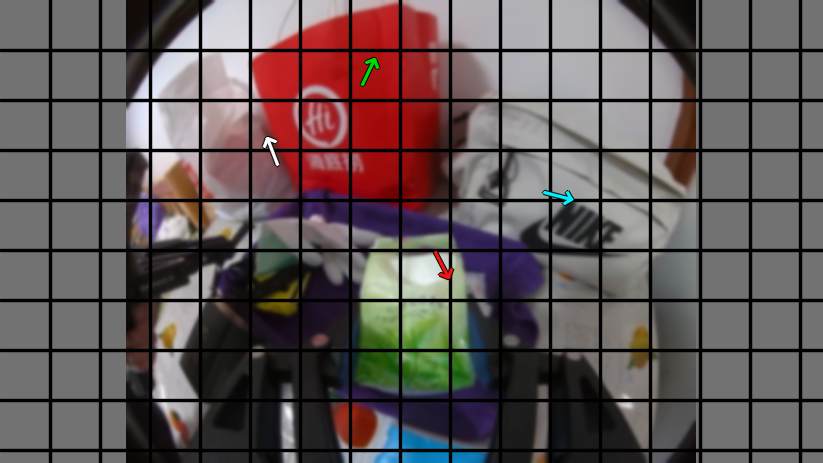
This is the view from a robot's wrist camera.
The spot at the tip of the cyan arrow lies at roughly 179 mm from the camera.
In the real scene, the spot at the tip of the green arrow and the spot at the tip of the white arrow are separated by 294 mm, point to point.
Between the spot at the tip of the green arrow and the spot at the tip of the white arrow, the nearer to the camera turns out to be the spot at the tip of the green arrow.
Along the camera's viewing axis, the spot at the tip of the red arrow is 106 mm out.
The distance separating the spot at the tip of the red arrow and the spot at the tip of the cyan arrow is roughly 170 mm.
